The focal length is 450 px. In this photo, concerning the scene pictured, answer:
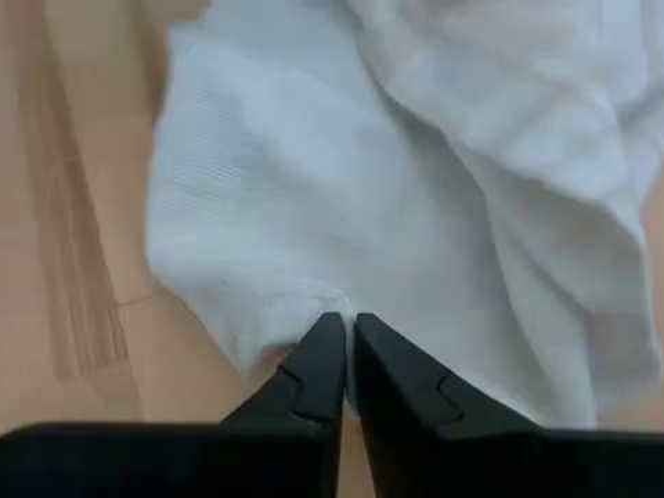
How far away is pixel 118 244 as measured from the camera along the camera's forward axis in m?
0.182

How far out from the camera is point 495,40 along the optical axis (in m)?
0.193

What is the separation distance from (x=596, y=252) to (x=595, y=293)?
0.048 ft

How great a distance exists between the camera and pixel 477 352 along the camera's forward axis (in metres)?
0.171

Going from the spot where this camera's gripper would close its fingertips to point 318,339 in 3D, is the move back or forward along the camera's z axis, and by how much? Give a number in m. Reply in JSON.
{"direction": "back", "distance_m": 0.023}

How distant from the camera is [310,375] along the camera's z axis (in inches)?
2.80

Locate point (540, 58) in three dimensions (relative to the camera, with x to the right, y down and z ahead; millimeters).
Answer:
(86, -79, 190)

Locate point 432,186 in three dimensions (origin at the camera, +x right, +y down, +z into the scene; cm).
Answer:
(4.2, -2.6, 19.1)

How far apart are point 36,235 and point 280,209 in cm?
10.5

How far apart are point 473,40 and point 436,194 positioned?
6.8 centimetres

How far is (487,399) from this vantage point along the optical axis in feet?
0.219

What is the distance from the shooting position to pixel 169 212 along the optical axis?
0.536 ft

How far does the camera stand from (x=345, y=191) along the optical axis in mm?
182

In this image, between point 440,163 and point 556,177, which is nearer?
point 556,177

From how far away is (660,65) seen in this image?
212mm

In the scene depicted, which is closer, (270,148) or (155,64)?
(270,148)

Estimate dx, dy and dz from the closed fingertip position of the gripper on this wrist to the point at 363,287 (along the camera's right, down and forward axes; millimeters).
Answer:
(7, -4, 65)

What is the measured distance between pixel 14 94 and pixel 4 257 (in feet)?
0.276

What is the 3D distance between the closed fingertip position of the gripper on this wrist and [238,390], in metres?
0.077

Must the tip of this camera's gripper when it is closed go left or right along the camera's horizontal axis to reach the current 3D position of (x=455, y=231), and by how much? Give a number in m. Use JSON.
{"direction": "right", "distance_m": 0.045}

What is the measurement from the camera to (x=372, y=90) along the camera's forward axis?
20.3cm

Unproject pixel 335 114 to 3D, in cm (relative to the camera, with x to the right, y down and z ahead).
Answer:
(0.1, -5.8, 19.4)

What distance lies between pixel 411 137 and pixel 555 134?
2.19 inches

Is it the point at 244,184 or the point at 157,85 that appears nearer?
the point at 244,184

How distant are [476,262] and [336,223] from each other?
58mm
